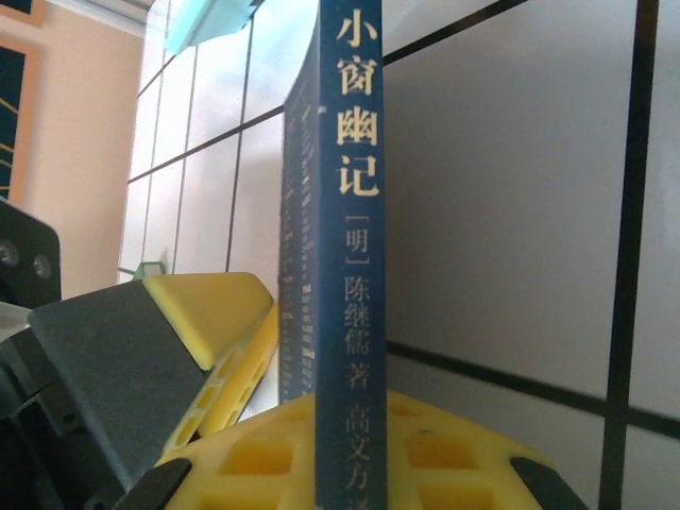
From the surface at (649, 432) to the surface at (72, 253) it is 21.4 inches.
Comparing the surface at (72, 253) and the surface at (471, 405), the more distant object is the surface at (72, 253).
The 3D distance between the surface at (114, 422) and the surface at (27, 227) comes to 4.3 inches.
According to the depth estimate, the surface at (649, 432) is 3.1 inches from the camera.
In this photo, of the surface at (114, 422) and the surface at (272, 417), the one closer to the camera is the surface at (272, 417).
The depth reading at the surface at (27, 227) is 6.8 inches.
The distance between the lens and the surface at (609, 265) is 3.5 inches.
